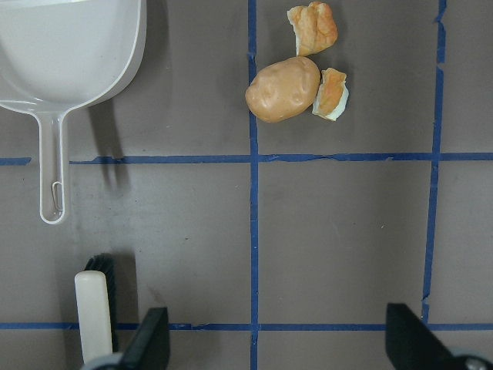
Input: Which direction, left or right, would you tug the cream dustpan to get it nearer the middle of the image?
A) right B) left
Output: A) right
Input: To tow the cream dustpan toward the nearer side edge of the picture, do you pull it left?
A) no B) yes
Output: B) yes
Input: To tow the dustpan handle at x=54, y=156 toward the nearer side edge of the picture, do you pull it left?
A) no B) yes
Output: B) yes
